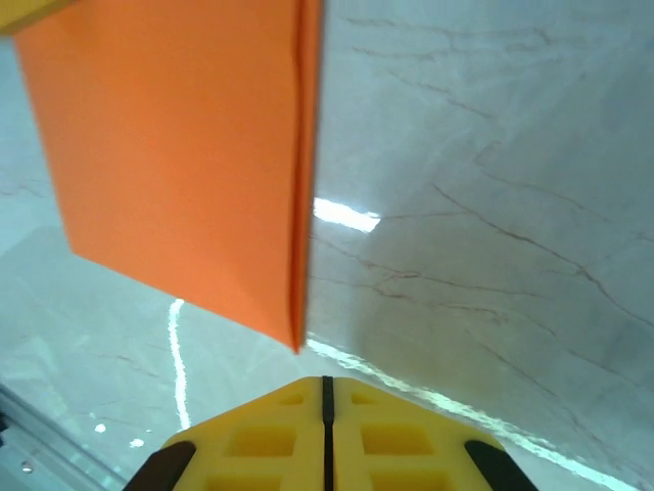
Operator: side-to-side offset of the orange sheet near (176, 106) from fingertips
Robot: Left by 1.4 inches
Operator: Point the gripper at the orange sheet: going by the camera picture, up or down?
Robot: Up
